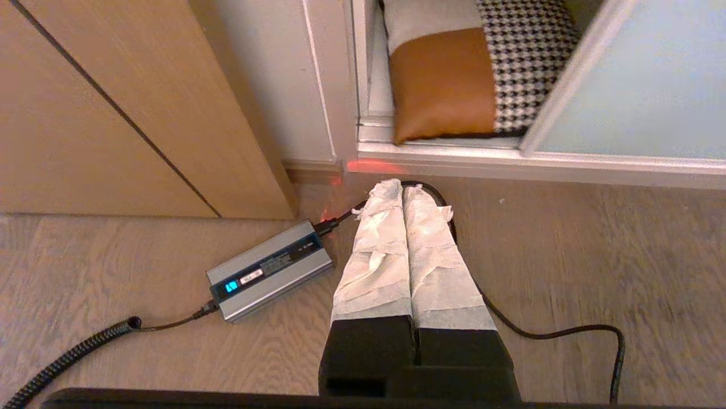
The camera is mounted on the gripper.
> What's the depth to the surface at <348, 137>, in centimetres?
73.3 cm
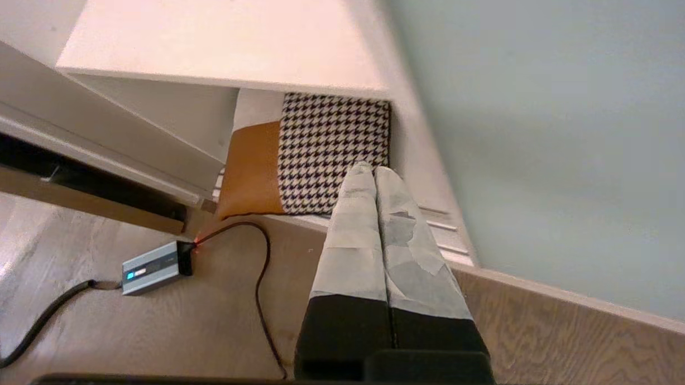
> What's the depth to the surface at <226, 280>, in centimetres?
100.8 cm
